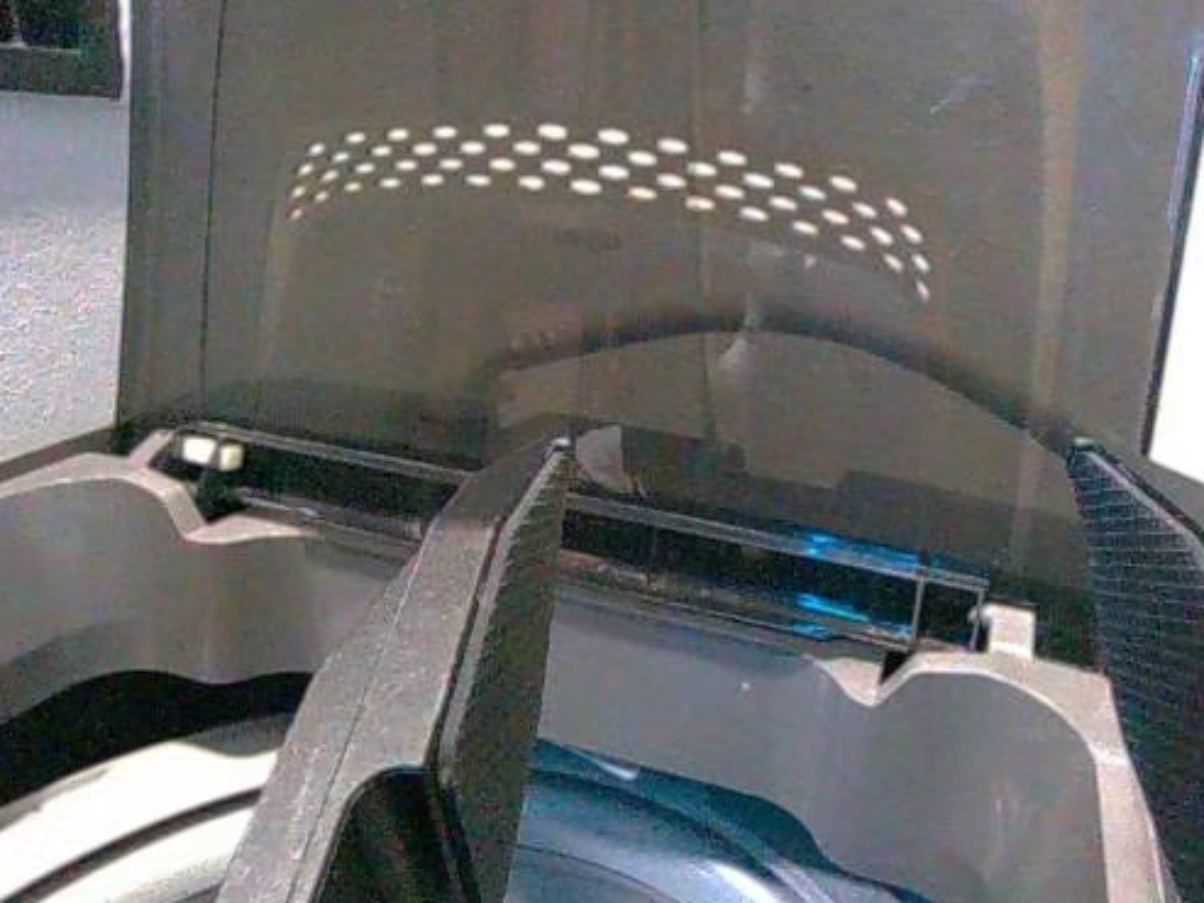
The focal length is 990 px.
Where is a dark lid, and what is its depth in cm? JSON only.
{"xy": [724, 125], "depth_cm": 34.2}
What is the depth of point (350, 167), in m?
0.399
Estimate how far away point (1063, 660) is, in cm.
33.8
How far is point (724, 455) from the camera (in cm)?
36.7
